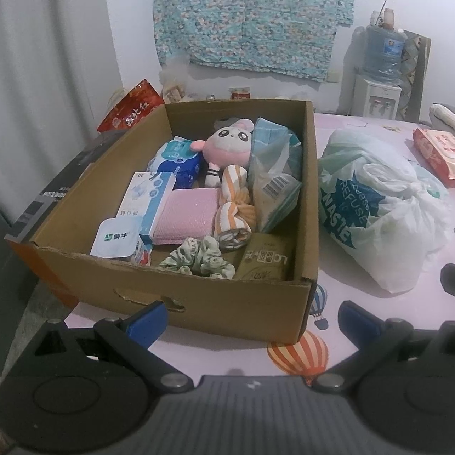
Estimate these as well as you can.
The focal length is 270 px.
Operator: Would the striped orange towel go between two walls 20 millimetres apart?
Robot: no
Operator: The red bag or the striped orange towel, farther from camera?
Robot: That would be the red bag.
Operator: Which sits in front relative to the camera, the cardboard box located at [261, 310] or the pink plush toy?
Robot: The cardboard box is in front.
